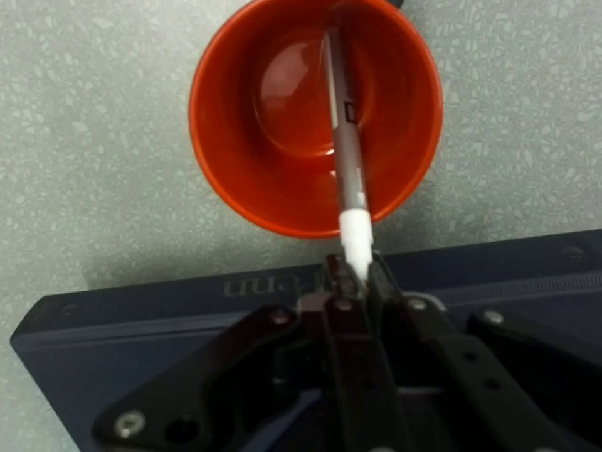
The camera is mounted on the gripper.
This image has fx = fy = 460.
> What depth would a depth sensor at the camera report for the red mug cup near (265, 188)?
Approx. 208 mm.
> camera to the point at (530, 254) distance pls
Approx. 218 mm.
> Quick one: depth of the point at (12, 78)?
Approx. 239 mm.
